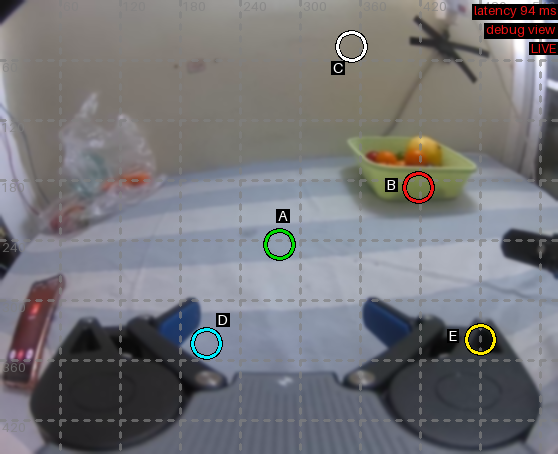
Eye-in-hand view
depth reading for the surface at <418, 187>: 30.4 cm
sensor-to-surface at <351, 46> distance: 37.9 cm
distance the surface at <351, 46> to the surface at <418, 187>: 30.9 cm
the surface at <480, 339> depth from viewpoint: 7.1 cm
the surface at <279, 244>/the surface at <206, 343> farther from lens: the surface at <279, 244>
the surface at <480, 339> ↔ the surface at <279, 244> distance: 22.4 cm
